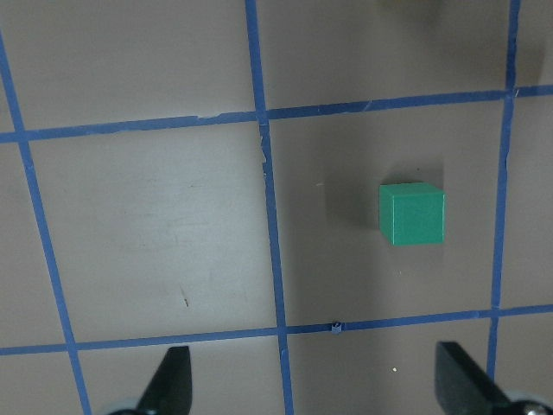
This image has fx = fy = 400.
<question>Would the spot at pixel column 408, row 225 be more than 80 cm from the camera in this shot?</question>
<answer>No.</answer>
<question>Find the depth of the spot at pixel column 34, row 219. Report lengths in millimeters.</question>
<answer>418 mm, roughly.</answer>
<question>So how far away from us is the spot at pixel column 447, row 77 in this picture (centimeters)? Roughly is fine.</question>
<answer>Approximately 39 cm.</answer>
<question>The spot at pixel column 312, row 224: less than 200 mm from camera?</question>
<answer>No.</answer>
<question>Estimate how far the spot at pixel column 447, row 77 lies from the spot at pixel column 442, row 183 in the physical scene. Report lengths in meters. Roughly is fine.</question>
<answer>It comes to 0.10 m.</answer>
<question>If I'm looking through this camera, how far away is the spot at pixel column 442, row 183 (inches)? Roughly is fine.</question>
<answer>Its depth is about 16 in.</answer>
